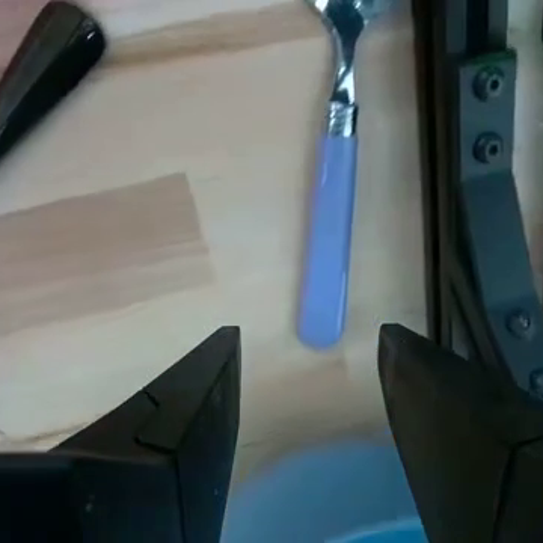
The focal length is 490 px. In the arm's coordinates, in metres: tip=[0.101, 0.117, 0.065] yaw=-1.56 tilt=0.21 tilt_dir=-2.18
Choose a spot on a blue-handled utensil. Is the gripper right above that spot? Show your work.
Blue-handled utensil: pixel (334, 208)
Where the gripper would land: (268, 222)
Error right in the picture ≈ 0.023 m
Error up in the picture ≈ 0.006 m
Picture right, in the arm's axes = (cos(yaw), sin(yaw)) = (cos(-1.56), sin(-1.56)) = (0.011, -1.000)
Picture up, in the arm's axes = (-sin(yaw), cos(yaw)) = (1.000, 0.011)
Move = error right * picture right + error up * picture up = 0.023 * (0.011, -1.000) + 0.006 * (1.000, 0.011) = (0.006, -0.023) m
Goal = tip + move = (0.101, 0.117) + (0.006, -0.023) = (0.107, 0.094) m
Length of the move = sqrt(0.006^2 + (-0.023)^2) = 0.024 m
Lined up (within 0.02 m)? 0.024 >= 0.02, so no
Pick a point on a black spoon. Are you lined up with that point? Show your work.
Black spoon: pixel (62, 44)
Where the gripper would land: (268, 222)
Error right in the picture ≈ -0.059 m
Error up in the picture ≈ 0.061 m
Picture right, in the arm's axes = (cos(yaw), sin(yaw)) = (cos(-1.56), sin(-1.56)) = (0.011, -1.000)
Picture up, in the arm's axes = (-sin(yaw), cos(yaw)) = (1.000, 0.011)
Move = error right * picture right + error up * picture up = -0.059 * (0.011, -1.000) + 0.061 * (1.000, 0.011) = (0.060, 0.060) m
Goal = tip + move = (0.101, 0.117) + (0.060, 0.060) = (0.161, 0.177) m
Length of the move = sqrt(0.060^2 + 0.060^2) = 0.085 m
Lined up (within 0.02 m)? 0.085 >= 0.02, so no
